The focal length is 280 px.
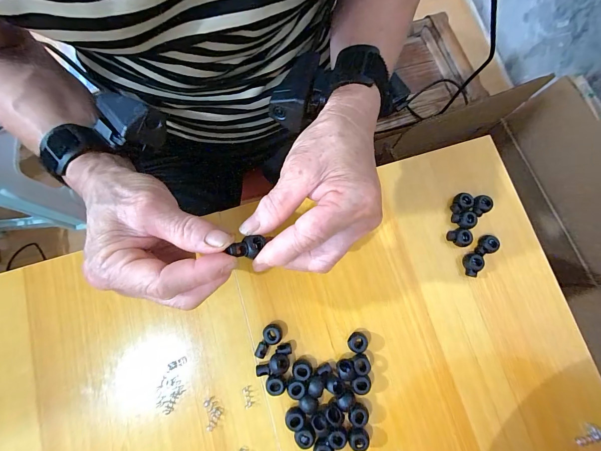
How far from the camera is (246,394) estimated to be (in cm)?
25.1

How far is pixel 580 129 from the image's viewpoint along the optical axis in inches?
20.45

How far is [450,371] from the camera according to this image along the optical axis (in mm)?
258

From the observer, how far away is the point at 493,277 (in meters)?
0.273

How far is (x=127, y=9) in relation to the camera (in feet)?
0.536

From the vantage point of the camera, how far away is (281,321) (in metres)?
0.265

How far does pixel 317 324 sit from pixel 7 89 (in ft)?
1.059

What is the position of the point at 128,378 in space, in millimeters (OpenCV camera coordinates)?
(-155, 139, 254)

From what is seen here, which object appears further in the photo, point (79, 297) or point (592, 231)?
point (592, 231)

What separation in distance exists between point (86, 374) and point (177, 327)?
0.090 metres

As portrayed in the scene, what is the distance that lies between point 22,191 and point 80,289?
1.677 feet

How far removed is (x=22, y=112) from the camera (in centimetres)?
22.4

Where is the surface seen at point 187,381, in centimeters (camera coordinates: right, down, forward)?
(-10.2, 14.2, 25.5)

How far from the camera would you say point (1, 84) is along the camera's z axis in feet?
0.732

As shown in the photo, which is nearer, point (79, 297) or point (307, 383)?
point (307, 383)

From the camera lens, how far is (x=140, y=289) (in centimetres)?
16.4

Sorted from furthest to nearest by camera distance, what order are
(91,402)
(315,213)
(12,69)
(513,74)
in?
(513,74) → (91,402) → (12,69) → (315,213)

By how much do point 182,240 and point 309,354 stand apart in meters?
0.160

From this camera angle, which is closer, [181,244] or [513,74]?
[181,244]

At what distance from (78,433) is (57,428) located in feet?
0.064

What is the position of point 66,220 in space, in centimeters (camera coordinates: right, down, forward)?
(-59.5, -1.2, 71.4)

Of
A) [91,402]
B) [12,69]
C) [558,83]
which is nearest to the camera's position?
[12,69]

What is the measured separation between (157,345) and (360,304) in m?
0.192
